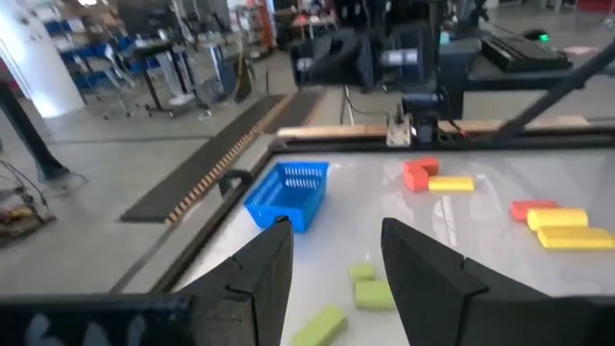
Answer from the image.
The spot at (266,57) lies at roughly five hundred seventy-three centimetres from the camera.
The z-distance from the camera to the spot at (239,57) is four hundred twenty centimetres.
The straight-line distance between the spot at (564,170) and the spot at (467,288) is sixty-five centimetres.
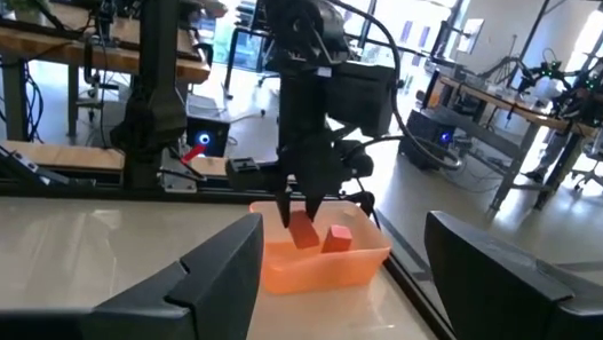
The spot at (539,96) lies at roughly three hundred thirty-one centimetres from the camera.
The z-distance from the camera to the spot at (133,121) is fifty-four centimetres.
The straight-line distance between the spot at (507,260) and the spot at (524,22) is four hundred ninety centimetres.
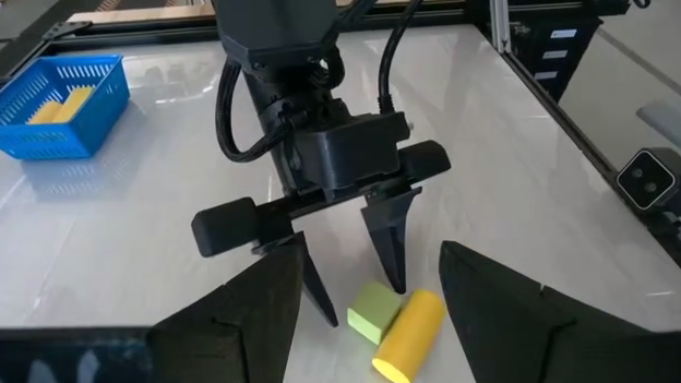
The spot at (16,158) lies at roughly forty centimetres from the camera.
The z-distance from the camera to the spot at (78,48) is fifty-nine centimetres.
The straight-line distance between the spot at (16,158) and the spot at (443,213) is forty-seven centimetres.
